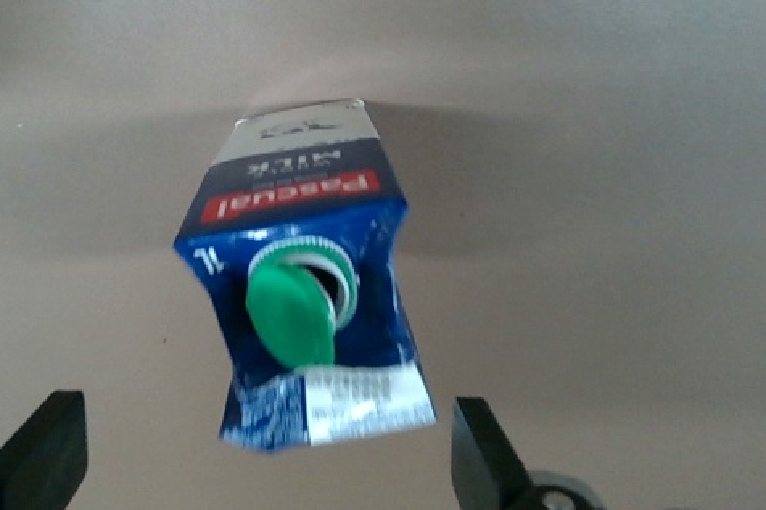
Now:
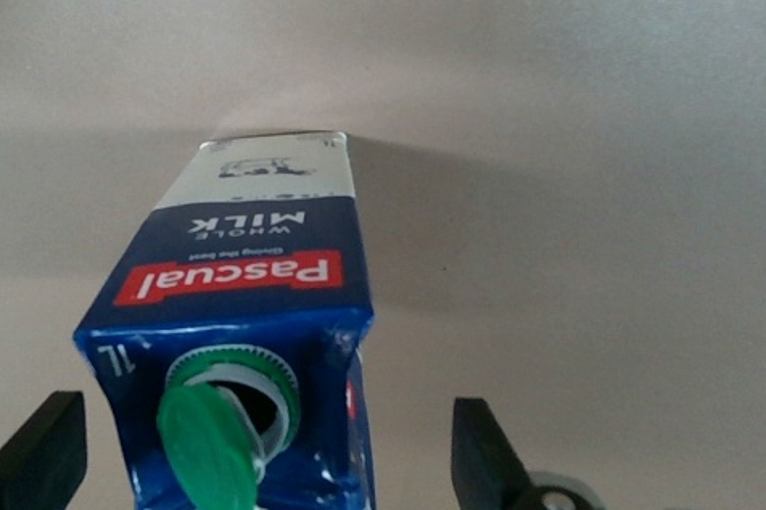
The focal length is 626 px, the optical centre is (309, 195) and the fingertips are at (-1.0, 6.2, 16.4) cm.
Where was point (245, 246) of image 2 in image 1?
[296, 175]
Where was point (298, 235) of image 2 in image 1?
[337, 165]
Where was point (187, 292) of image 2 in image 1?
[256, 208]
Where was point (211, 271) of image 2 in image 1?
[272, 193]
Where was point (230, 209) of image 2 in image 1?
[277, 156]
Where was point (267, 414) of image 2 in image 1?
[333, 285]
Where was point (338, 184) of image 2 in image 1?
[364, 131]
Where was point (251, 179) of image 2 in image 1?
[289, 136]
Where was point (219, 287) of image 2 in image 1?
[281, 202]
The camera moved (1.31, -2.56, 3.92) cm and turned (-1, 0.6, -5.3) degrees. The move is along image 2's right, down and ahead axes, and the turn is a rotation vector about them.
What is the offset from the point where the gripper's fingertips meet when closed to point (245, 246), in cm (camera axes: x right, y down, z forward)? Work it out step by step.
Same point in image 1: (296, 175)
Lens distortion: small
Without the rotation = (296, 175) rotated by (1, -0.6, 5.3) degrees = (292, 163)
Parallax in y = 163 − 246 = -83 px
Pixels from centre = 163 − 195 = -32 px
Depth = (focal length × move down − pixels from centre × move ahead) ÷ parallax = (626 × (-2.56) − (-32) × 3.92) ÷ (-83) = (-1602.56 − (-125.44)) ÷ (-83) = -1477.12 ÷ (-83) = 17.8 cm
Right of the camera = (x − centre x) × depth ÷ focal length = (245 − 309) × 17.8 ÷ 626 = -1.8 cm
Down from the camera = (y − centre y) × depth ÷ focal length = (246 − 195) × 17.8 ÷ 626 = 1.5 cm
Offset = (right, down, depth) − fingertips = (-1.8, 1.5, 17.8) − (-1.0, 6.2, 16.4) = (-0.8, -4.7, 1.4) cm
Between the fingers? no
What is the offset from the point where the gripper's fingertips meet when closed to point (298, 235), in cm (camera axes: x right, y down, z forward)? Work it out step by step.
Same point in image 1: (337, 165)
Lens distortion: small
Without the rotation = (337, 165) rotated by (1, -0.6, 5.3) degrees = (334, 156)
Parallax in y = 156 − 235 = -79 px
Pixels from centre = 156 − 195 = -39 px
Depth = (focal length × move down − pixels from centre × move ahead) ÷ parallax = (626 × (-2.56) − (-39) × 3.92) ÷ (-79) = (-1602.56 − (-152.88)) ÷ (-79) = -1449.68 ÷ (-79) = 18.4 cm
Right of the camera = (x − centre x) × depth ÷ focal length = (298 − 309) × 18.4 ÷ 626 = -0.3 cm
Down from the camera = (y − centre y) × depth ÷ focal length = (235 − 195) × 18.4 ÷ 626 = 1.2 cm
Offset = (right, down, depth) − fingertips = (-0.3, 1.2, 18.4) − (-1.0, 6.2, 16.4) = (0.7, -5.0, 2.0) cm
Between the fingers? no
